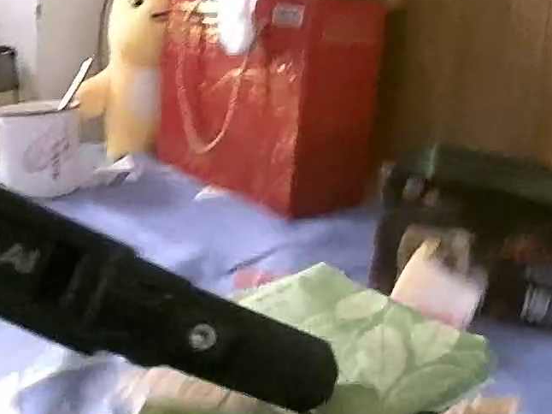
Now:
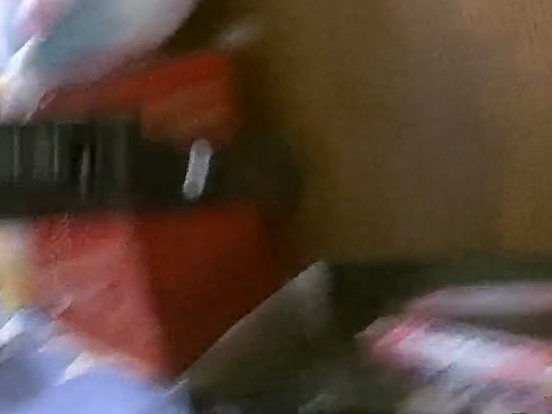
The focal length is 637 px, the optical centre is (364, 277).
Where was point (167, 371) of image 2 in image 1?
[292, 211]
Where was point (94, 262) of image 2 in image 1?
[250, 115]
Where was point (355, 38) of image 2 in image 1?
[479, 21]
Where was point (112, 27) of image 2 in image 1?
out of view
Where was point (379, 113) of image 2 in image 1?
[481, 72]
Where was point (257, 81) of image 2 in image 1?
[392, 31]
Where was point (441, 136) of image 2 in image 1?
[520, 96]
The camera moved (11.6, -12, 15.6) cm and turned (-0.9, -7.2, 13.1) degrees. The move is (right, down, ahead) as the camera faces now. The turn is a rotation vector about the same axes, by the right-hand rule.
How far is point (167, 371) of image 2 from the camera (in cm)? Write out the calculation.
Match in image 1: (292, 211)
Lens distortion: too large to triangulate
Estimated depth ≈ 38.6 cm
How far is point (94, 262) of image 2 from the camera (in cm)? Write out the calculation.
Match in image 1: (250, 115)
Lens distortion: too large to triangulate
Estimated depth ≈ 39.4 cm
